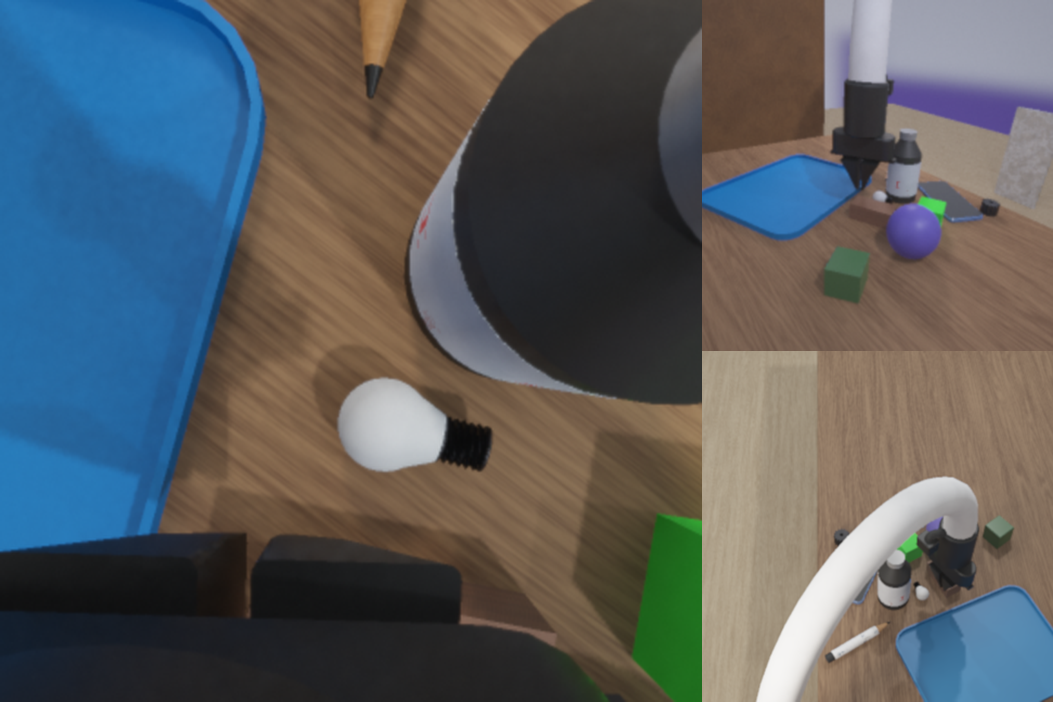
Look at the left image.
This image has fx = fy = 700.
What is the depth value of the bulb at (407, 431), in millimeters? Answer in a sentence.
From where the picture was taken, the bulb at (407, 431) is about 163 mm away.
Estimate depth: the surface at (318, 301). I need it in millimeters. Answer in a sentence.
From where the picture was taken, the surface at (318, 301) is about 184 mm away.
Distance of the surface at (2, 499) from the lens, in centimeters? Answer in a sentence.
The surface at (2, 499) appears at a camera distance of 17.9 cm.
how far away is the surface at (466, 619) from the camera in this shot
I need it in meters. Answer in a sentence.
The surface at (466, 619) sits 0.158 m from the camera.
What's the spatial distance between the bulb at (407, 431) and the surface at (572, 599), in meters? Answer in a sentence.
In the real scene, the bulb at (407, 431) and the surface at (572, 599) are separated by 0.070 m, point to point.
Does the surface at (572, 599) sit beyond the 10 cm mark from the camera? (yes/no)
yes
